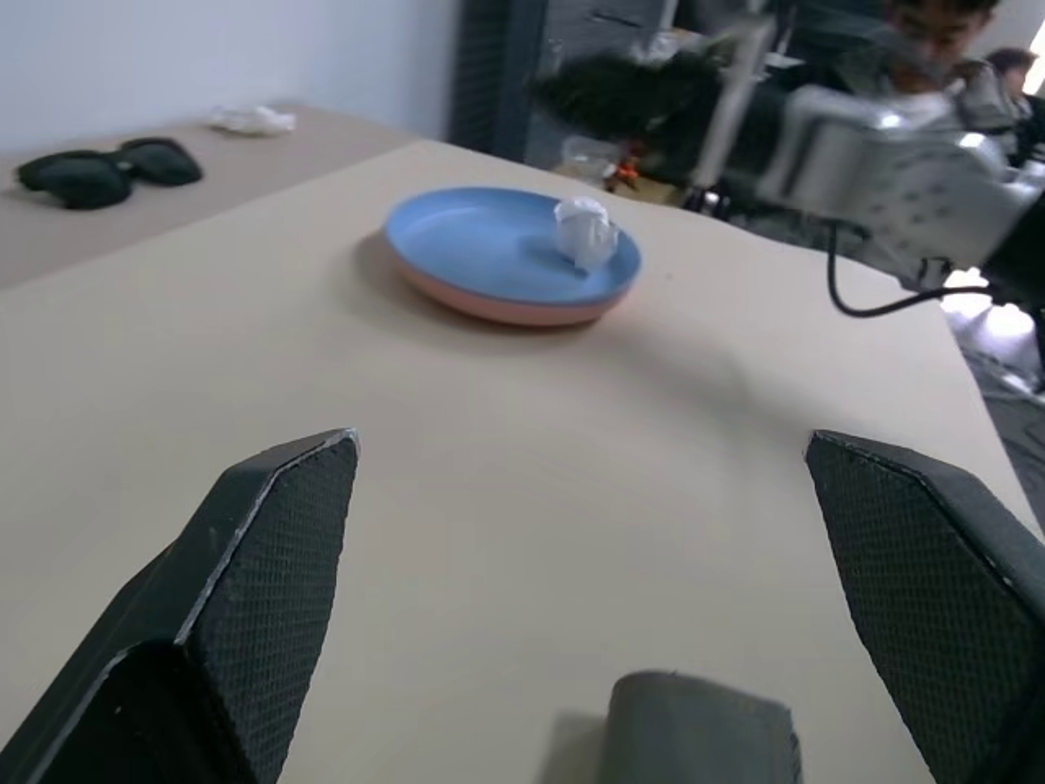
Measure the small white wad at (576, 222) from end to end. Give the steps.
Real size: about 5.7 cm
Edge pixels: (558, 204), (609, 256)
Size in pixels = sqrt((609 - 558)^2 + (256 - 204)^2) = 73 px
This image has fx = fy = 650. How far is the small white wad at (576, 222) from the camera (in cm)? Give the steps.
Distance = focal length * real size / size in pixels = 650 * 5.7 / 73 = 50.8 cm
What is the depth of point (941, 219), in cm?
30.9
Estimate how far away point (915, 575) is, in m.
0.074
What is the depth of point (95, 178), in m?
0.475
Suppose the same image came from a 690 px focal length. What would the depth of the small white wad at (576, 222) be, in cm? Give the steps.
Distance = focal length * real size / size in pixels = 690 * 5.7 / 73 = 53.9 cm
